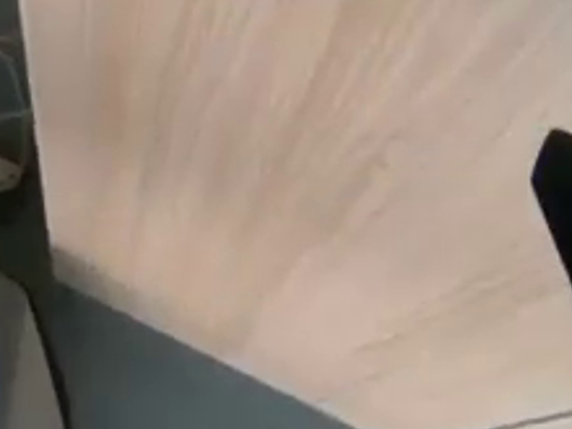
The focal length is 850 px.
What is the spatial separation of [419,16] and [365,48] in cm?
3.9

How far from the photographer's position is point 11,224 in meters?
1.114

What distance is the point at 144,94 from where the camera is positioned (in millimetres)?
533

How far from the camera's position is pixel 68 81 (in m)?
0.553

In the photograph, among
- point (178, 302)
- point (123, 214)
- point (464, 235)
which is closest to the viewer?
point (464, 235)

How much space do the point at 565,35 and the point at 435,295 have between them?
36.4cm

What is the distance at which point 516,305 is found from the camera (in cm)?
65.8

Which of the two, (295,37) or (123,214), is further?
(123,214)

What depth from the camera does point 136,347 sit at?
3.656 feet

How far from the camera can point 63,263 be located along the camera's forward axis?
40.50 inches

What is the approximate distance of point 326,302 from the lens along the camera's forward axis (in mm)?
809

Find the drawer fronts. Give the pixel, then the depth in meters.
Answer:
(362, 68), 0.426 meters

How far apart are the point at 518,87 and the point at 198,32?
15.8 cm

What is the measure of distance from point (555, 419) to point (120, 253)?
45.8cm

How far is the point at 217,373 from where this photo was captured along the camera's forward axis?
1.124 m

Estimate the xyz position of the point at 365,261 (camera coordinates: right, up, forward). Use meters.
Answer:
(0.058, -0.036, 0.676)

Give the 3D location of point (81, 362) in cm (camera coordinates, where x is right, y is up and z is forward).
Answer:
(-26.8, -19.4, 108.9)
